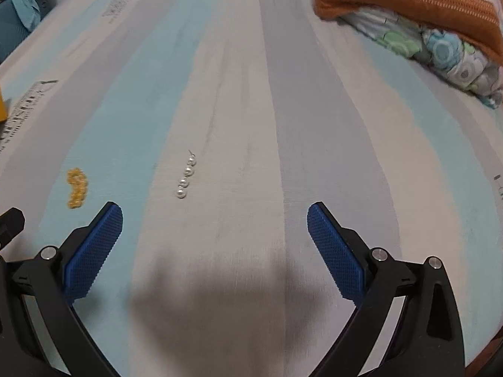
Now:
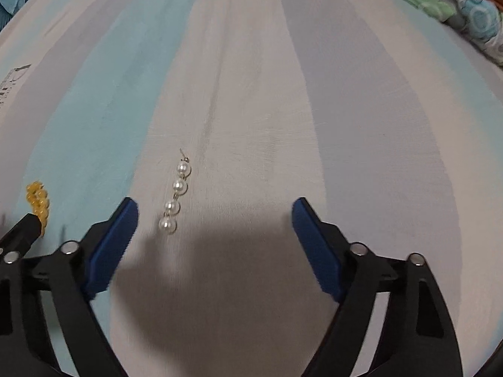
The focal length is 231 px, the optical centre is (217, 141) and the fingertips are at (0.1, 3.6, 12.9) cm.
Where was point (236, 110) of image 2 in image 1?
[229, 130]
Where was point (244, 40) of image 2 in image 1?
[236, 80]
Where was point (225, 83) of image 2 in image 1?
[221, 111]
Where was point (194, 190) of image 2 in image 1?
[198, 180]
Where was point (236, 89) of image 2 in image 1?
[229, 116]
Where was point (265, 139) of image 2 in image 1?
[248, 149]
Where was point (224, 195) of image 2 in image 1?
[220, 186]
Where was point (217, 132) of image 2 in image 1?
[215, 143]
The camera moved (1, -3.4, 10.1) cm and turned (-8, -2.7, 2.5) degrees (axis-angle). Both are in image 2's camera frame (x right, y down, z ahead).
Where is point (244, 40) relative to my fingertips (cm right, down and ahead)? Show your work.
Match in image 1: (236, 80)
Lens distortion: small
Corrected for the turn = (236, 80) rotated by (8, 2.7, -2.5) degrees = (245, 42)
Shift in y = 42 - 40 = 2 px, too small to triangulate
Depth: about 26.3 cm
Right of the camera: about 3.3 cm
Down from the camera: about -12.5 cm
Offset = (right, down, depth) - fingertips = (3.3, -12.5, 26.3) - (0.1, 3.6, 12.9) = (3.2, -16.1, 13.4) cm
Would closing now pinch that exact spot? no
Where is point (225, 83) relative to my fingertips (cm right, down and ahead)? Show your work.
Match in image 1: (221, 111)
Lens distortion: small
Corrected for the turn = (221, 111) rotated by (8, 2.7, -2.5) degrees = (230, 77)
Shift in y = 77 - 83 = -6 px, too small to triangulate
Depth: about 22.3 cm
Right of the camera: about 0.8 cm
Down from the camera: about -5.8 cm
Offset = (right, down, depth) - fingertips = (0.8, -5.8, 22.3) - (0.1, 3.6, 12.9) = (0.7, -9.4, 9.4) cm
Would closing now pinch that exact spot? no
